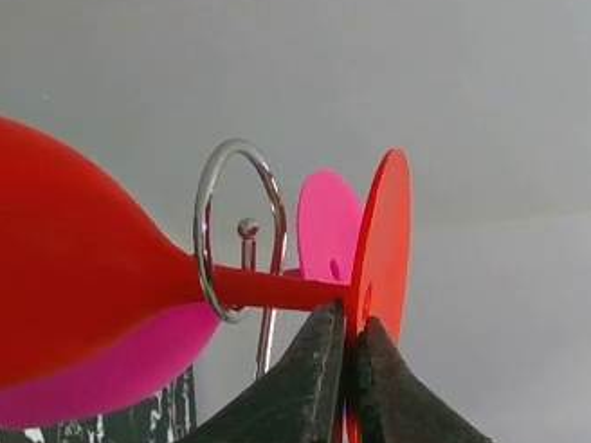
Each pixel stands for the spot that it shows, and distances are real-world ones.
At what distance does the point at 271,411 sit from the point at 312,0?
13.84 inches

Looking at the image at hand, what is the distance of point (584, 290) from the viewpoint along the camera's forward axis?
2.756 feet

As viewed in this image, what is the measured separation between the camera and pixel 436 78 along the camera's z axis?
0.514m

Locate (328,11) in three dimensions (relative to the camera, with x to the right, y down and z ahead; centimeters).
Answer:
(2.0, -12.4, 42.2)

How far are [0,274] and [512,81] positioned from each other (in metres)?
0.439

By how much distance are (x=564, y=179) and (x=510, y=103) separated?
0.745 feet

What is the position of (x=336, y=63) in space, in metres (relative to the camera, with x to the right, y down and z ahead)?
(0.028, -0.107, 0.481)

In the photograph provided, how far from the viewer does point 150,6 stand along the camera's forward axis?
400 millimetres

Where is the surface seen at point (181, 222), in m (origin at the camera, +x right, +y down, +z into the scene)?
(-0.126, 0.001, 0.803)

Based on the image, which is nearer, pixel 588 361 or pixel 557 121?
pixel 557 121

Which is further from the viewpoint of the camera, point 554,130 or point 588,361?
point 588,361

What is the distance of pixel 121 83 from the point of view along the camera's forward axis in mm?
479

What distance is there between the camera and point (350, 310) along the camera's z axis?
13.9 cm

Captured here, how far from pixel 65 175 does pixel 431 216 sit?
71.1 cm

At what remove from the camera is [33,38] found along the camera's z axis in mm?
418

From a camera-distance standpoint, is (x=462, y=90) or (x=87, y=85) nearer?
(x=87, y=85)

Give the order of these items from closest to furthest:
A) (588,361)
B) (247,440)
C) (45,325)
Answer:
(247,440), (45,325), (588,361)

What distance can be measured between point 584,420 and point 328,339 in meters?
0.777

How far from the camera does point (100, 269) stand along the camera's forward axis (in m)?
0.179

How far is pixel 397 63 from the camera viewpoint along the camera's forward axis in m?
0.488

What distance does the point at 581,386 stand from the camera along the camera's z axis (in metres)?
0.808

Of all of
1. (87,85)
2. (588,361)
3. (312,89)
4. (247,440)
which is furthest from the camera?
(588,361)

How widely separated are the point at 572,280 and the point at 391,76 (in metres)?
0.473
